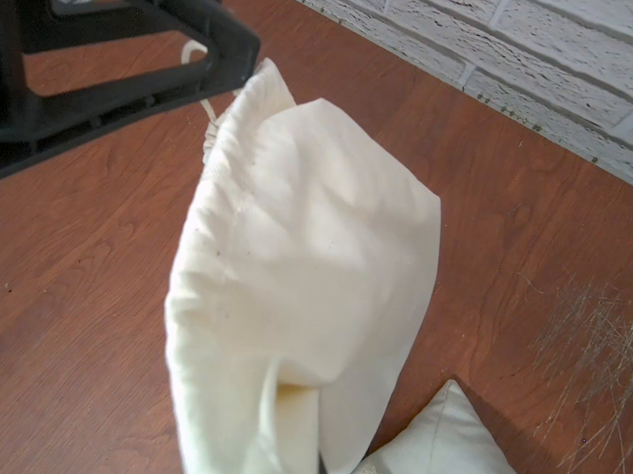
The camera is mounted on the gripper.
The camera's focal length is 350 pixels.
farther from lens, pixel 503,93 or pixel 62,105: pixel 503,93
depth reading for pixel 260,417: 0.09 metres
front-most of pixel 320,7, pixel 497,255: pixel 497,255
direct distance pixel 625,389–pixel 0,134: 0.47 metres
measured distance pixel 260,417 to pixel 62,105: 0.09 metres
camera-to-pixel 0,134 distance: 0.08 metres
